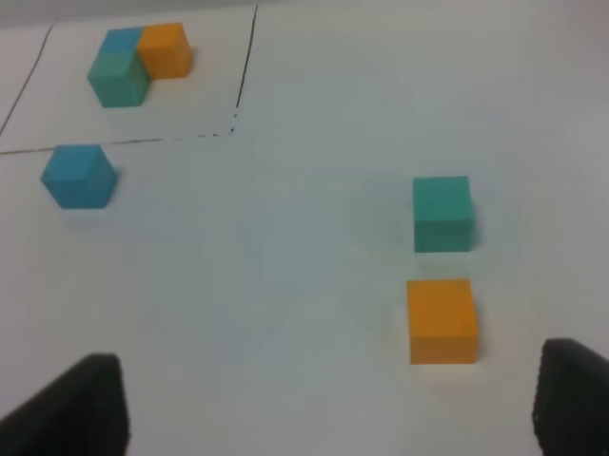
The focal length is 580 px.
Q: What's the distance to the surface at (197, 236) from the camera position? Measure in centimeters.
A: 45.4 cm
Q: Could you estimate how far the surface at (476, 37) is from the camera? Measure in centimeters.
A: 55.9 cm
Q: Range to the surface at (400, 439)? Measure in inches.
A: 13.4 in
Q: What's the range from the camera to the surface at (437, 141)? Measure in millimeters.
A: 483 mm
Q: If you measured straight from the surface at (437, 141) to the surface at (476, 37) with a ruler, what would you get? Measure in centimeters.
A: 14.4 cm
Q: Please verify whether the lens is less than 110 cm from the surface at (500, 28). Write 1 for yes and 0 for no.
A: 1
